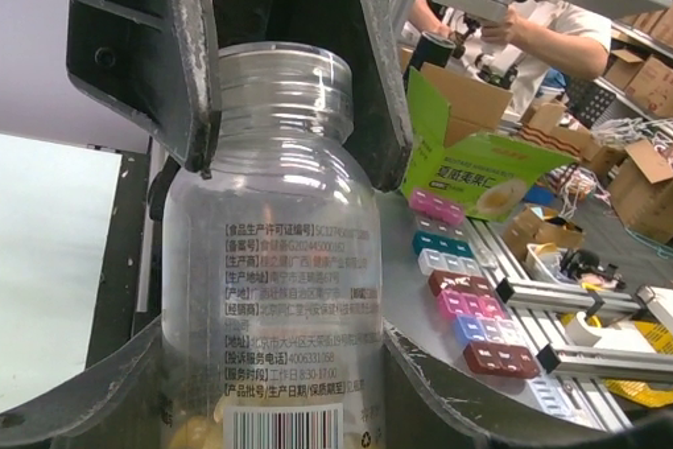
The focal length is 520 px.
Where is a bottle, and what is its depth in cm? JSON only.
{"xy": [273, 387], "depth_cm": 10.0}
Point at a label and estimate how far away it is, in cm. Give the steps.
Location: (297, 436)
Endpoints: (223, 438), (341, 433)
Span in the image = √((341 − 223)² + (438 − 433)²) = 118 px
True span ≈ 2.3 cm
Depth = focal length × true span / span in the image = 520 × 2.3 / 118 = 10.1 cm
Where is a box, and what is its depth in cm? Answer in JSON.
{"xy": [655, 200], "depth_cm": 336.8}
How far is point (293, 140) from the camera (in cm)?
11.1
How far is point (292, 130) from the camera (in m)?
0.112
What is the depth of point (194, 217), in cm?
10.8
